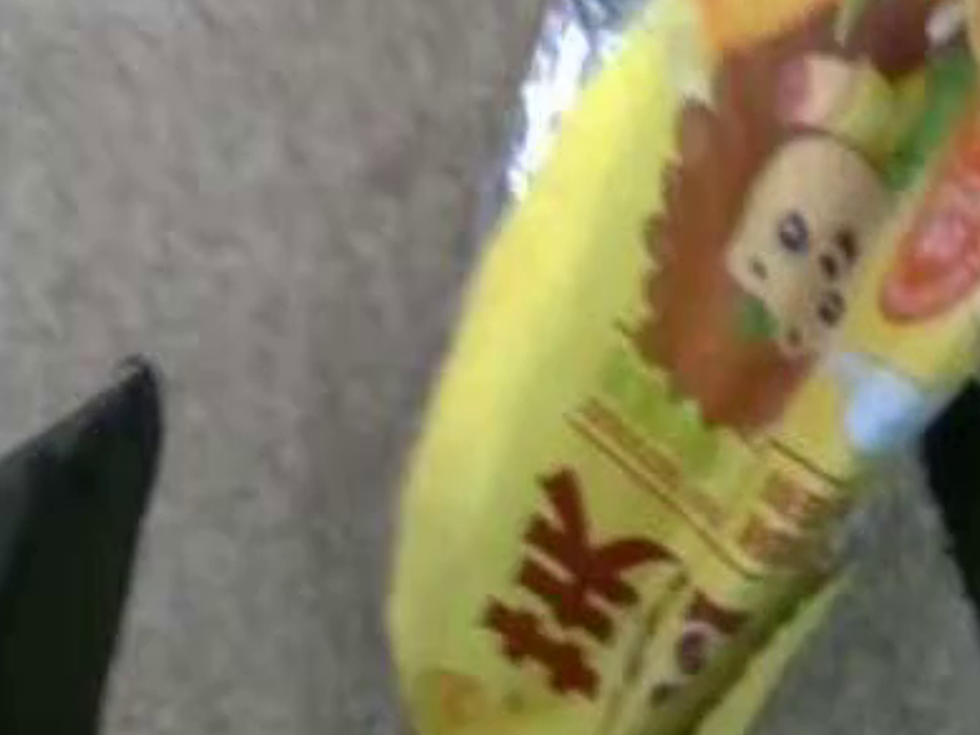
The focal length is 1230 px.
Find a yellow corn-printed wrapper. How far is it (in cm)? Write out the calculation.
Position in the image: (865, 117)
Edge pixels: (467, 302), (861, 495)
Apparent size = sqrt((861 - 467)^2 + (495 - 302)^2) = 439 px
Actual size ≈ 4.2 cm
Distance = focal length * actual size / apparent size = 1230 * 4.2 / 439 = 11.8 cm
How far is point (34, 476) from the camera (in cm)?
11.0
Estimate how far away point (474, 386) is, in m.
0.13
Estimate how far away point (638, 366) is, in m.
0.12
